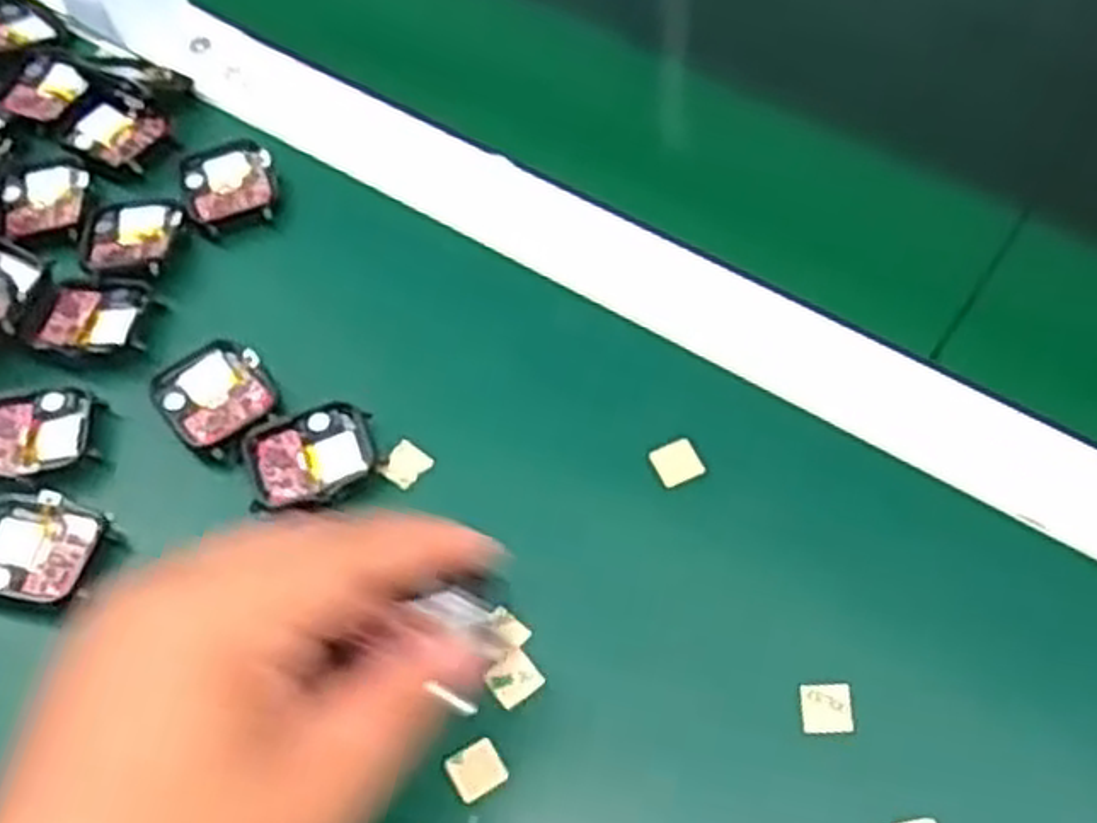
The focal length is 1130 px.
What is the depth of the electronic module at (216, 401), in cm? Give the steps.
Opposite edges: (172, 431), (266, 368)
True span ≈ 4.1 cm
Apparent span = √((266 − 172)² + (431 − 368)²) = 113 px
Distance from the camera = focal length × true span ÷ apparent span = 1130 × 4.1 ÷ 113 = 41.0 cm
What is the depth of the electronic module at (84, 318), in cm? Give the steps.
Opposite edges: (22, 318), (144, 321)
True span ≈ 4.6 cm
Apparent span = √((144 − 22)² + (321 − 318)²) = 122 px
Distance from the camera = focal length × true span ÷ apparent span = 1130 × 4.6 ÷ 122 = 42.6 cm
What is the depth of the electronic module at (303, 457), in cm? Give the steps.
Opposite edges: (244, 454), (377, 454)
True span ≈ 4.7 cm
Apparent span = 377 − 244 = 133 px
Distance from the camera = focal length × true span ÷ apparent span = 1130 × 4.7 ÷ 133 = 39.9 cm
